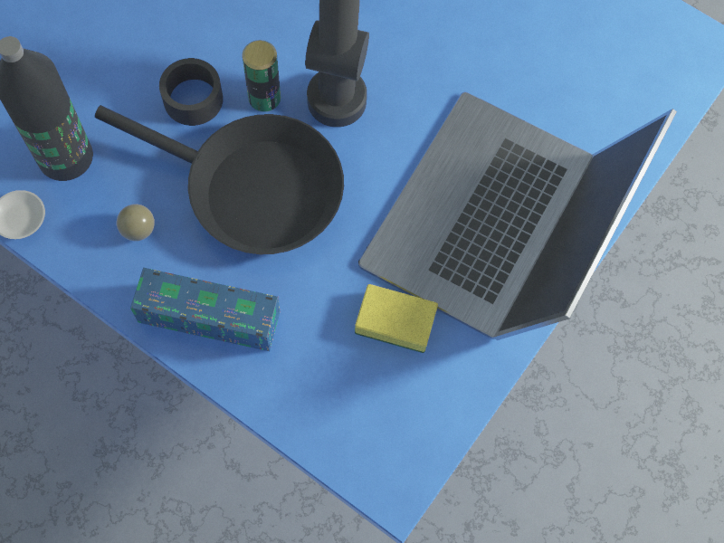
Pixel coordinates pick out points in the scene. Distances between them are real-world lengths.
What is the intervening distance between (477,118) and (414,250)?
256 millimetres

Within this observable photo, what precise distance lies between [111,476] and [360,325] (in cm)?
84.4

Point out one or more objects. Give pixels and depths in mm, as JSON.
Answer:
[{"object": "pan", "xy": [256, 180], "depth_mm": 1648}]

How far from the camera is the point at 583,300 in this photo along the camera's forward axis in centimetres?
228.3

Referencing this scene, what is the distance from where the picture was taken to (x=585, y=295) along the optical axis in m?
2.29

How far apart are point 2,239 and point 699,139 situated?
1.60 metres

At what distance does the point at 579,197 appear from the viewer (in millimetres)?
1595

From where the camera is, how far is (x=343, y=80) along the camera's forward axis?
1.60 meters

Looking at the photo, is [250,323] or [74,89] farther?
[74,89]

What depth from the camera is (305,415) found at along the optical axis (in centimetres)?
151.7

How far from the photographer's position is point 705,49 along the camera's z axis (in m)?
1.76

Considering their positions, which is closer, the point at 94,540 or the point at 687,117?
the point at 687,117

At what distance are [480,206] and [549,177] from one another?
4.91 inches

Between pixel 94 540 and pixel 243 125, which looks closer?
pixel 243 125

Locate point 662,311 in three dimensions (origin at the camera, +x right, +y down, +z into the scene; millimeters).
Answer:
(656, 88, 2278)

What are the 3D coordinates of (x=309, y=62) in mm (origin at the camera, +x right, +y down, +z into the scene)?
(-77, -310, 1550)

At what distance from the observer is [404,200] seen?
1.63 meters

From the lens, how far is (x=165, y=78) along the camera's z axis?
1660 millimetres
